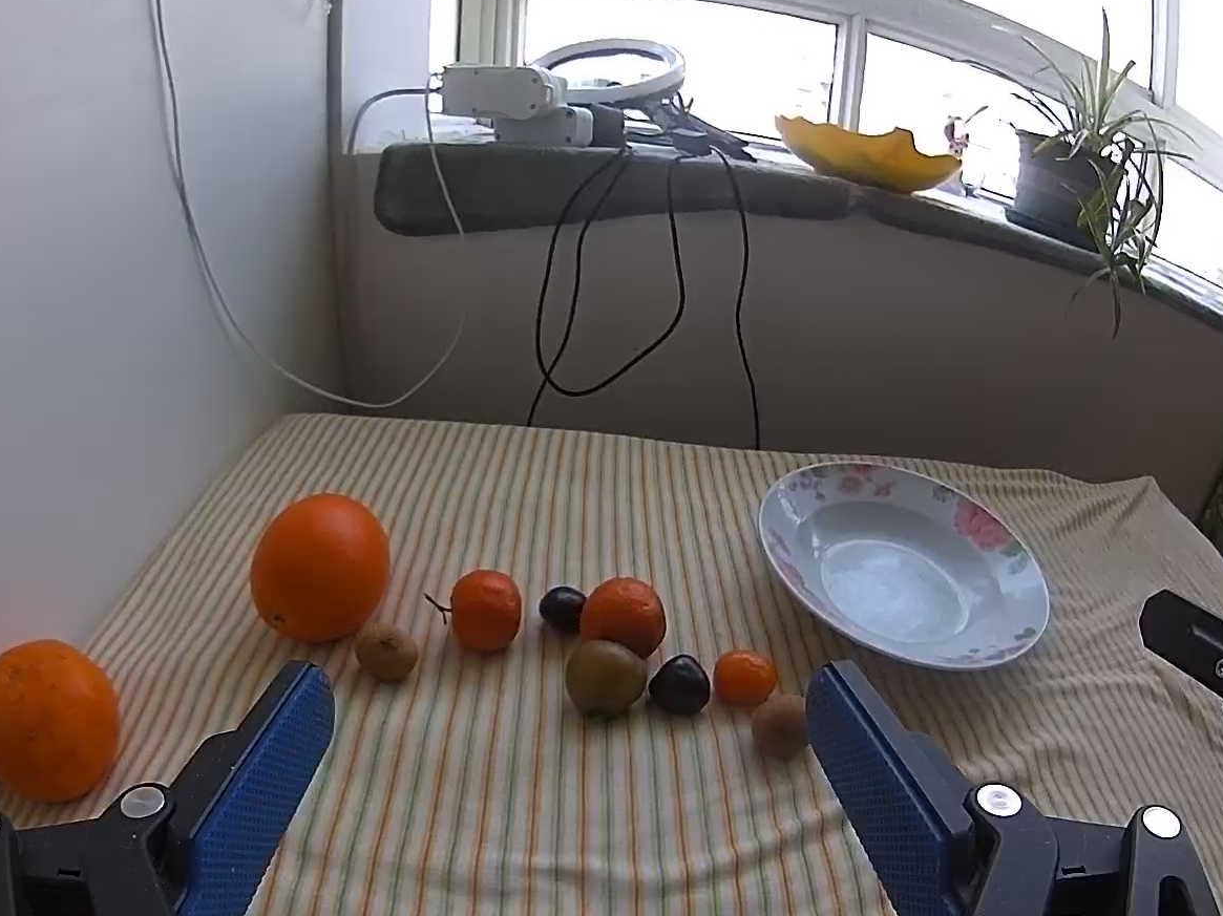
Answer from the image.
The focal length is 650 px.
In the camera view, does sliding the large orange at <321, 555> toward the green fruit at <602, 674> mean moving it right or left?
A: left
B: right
B
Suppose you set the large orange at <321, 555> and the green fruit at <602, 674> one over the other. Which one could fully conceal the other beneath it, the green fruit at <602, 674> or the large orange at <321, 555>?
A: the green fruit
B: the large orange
B
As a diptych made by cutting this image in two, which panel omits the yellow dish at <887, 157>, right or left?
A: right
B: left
B
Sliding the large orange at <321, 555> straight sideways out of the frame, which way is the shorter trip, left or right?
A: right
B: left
B
